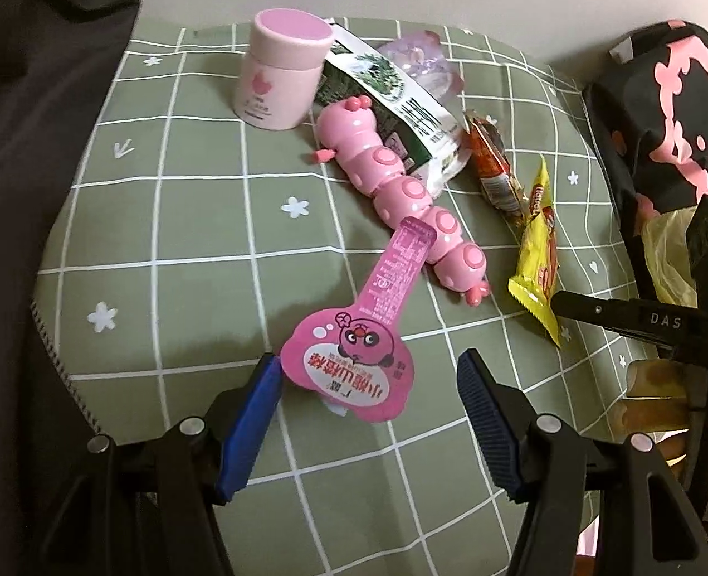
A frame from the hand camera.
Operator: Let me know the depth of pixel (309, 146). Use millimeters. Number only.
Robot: 198
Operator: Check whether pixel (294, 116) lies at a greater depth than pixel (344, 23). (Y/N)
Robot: N
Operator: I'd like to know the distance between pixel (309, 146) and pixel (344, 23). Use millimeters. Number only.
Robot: 145
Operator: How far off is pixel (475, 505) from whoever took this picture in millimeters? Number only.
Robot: 144
